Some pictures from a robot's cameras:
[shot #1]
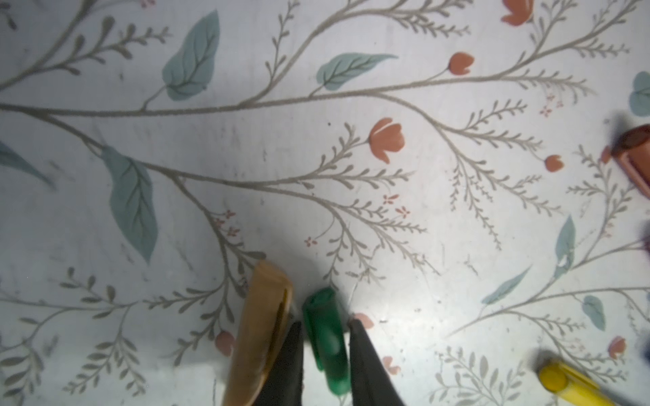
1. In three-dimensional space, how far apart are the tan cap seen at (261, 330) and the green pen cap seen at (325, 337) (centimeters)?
About 2.4 centimeters apart.
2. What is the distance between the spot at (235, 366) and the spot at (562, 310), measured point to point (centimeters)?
Just about 15.6 centimeters.
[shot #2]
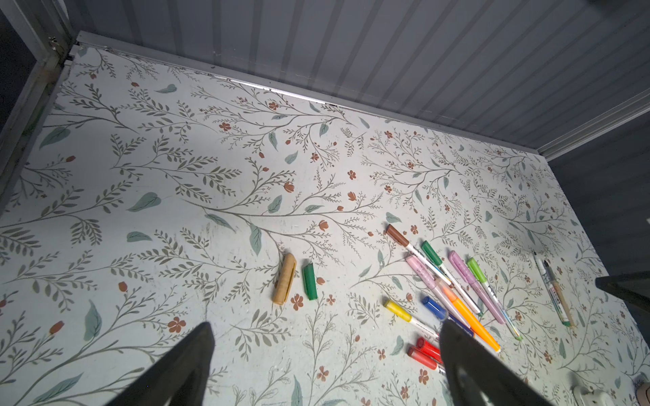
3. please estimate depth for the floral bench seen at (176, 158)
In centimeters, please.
It's about 29.8 centimeters away.
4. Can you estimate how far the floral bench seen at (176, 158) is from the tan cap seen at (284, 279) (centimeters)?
About 20.4 centimeters apart.
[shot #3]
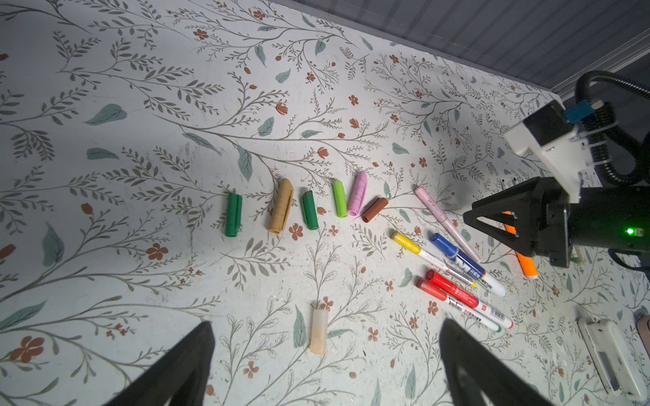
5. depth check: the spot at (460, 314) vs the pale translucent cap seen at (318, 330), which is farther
That's the spot at (460, 314).
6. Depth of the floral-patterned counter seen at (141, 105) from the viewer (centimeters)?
Its depth is about 23.2 centimeters.
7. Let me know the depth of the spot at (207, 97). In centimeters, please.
Somewhere near 26.1 centimeters.
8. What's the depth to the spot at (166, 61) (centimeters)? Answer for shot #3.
About 25.6 centimeters from the camera.
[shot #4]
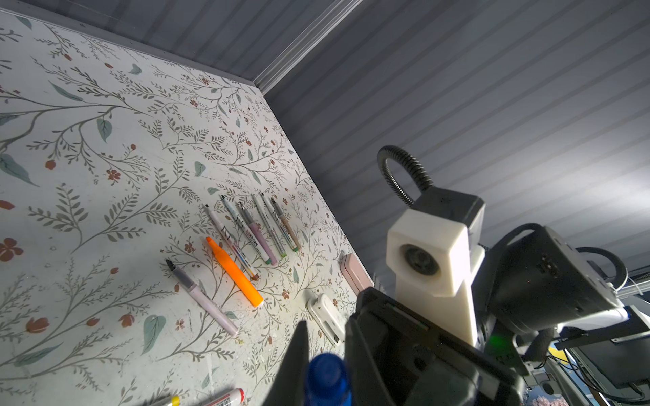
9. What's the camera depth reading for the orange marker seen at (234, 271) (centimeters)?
Depth: 32.6 centimeters.
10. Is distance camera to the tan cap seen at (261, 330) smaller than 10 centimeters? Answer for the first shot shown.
yes
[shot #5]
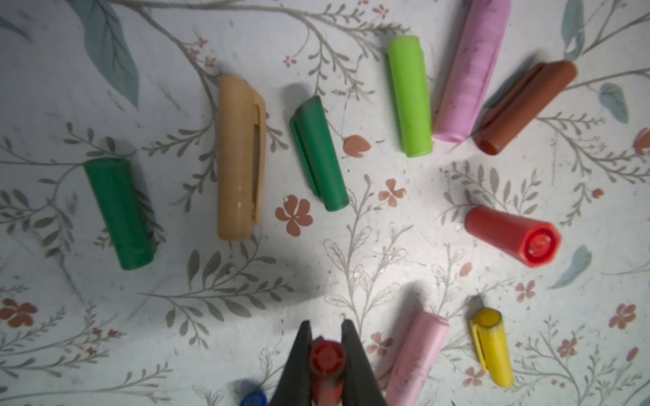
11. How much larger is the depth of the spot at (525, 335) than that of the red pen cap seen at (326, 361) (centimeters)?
My estimate is 5.8 centimeters.
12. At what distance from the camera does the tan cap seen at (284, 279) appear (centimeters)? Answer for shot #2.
Close to 27.9 centimeters.
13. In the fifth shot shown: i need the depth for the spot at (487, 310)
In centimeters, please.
Estimated at 12.0 centimeters.
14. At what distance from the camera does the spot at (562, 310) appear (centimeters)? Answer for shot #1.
Estimated at 11.4 centimeters.
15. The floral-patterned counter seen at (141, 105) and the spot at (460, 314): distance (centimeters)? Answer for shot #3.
About 44.4 centimeters.
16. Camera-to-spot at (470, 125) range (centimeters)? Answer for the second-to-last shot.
Close to 63.1 centimeters.
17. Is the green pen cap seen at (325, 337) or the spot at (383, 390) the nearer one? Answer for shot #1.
Going with the spot at (383, 390).
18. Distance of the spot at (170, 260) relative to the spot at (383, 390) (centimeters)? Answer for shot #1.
About 8.4 centimeters, straight-line.
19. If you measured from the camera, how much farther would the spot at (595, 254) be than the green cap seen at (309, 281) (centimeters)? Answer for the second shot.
It's 30.4 centimeters farther away.
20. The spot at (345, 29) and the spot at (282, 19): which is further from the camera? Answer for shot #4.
The spot at (345, 29) sits farther back.
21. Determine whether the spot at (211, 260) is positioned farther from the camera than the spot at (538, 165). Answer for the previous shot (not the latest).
no
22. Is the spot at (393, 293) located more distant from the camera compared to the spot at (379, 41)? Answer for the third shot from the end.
no
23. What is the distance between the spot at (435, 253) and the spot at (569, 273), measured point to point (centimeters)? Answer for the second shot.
roughly 40.4 centimeters
